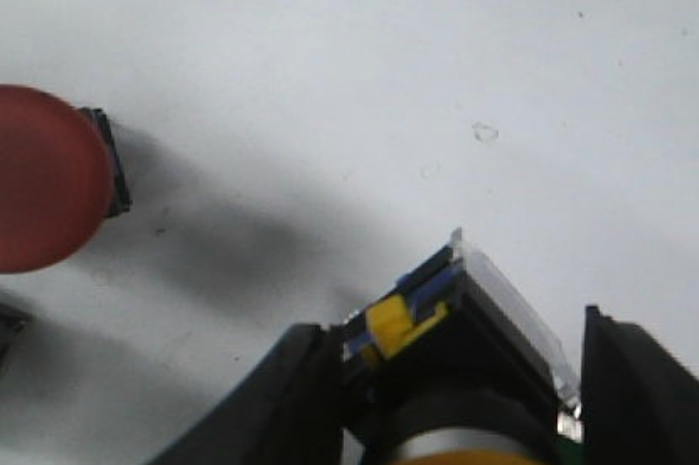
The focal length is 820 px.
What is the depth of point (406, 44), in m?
0.266
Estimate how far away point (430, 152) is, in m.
0.270
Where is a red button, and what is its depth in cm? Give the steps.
Location: (14, 167)
Edges: (16, 86), (16, 272)
Size in pixels = 272 - 86 = 186 px
Real size ≈ 3.7 cm
Depth = focal length * real size / size in pixels = 820 * 3.7 / 186 = 16.3 cm
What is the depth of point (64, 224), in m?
0.168
